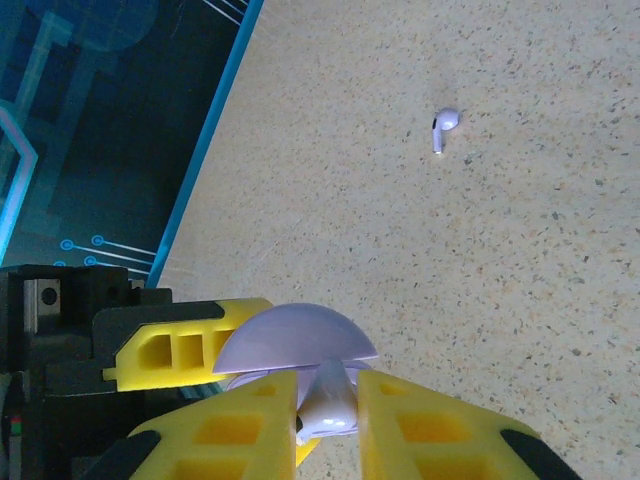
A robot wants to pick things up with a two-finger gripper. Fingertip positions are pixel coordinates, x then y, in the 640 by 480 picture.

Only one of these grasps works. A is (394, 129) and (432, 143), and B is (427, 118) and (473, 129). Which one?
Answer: B

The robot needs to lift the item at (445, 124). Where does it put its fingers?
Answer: [[428, 125], [460, 138]]

